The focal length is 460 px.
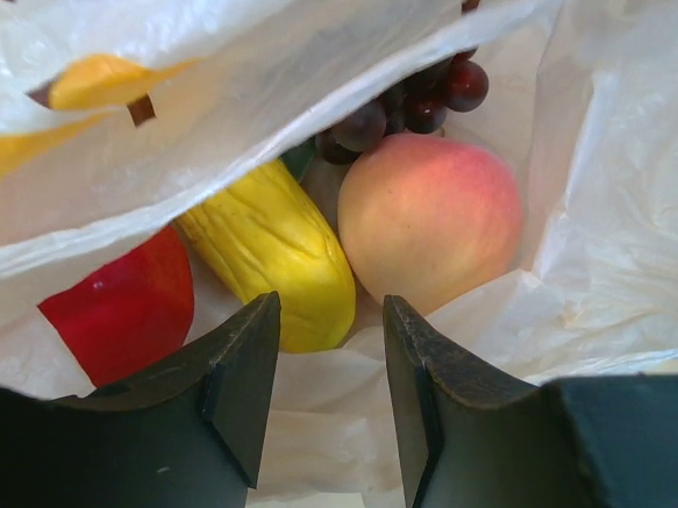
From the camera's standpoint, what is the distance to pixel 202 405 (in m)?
0.08

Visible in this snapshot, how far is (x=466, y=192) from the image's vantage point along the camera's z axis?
0.527 ft

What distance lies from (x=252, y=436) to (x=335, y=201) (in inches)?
4.66

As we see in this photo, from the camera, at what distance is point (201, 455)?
0.260ft

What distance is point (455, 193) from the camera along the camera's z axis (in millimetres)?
160

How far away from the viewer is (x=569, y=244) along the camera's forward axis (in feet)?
0.70

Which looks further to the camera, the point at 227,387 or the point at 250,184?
the point at 250,184

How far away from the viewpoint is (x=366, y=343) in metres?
0.19

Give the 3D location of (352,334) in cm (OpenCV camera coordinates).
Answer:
(0.6, 3.5, 20.0)

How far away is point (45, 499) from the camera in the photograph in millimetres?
45

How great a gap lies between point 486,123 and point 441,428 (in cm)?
20.2

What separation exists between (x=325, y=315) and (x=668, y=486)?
0.490ft

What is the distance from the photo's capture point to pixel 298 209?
0.17m

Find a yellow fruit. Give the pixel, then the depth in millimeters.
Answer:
[270,249], 166 millimeters

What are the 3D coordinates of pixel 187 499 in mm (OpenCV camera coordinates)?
(-25, 40, 74)

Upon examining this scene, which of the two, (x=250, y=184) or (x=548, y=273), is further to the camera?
(x=548, y=273)

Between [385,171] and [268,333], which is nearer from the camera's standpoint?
[268,333]

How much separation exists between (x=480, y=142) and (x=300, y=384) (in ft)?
0.49

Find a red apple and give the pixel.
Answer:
(125, 307)
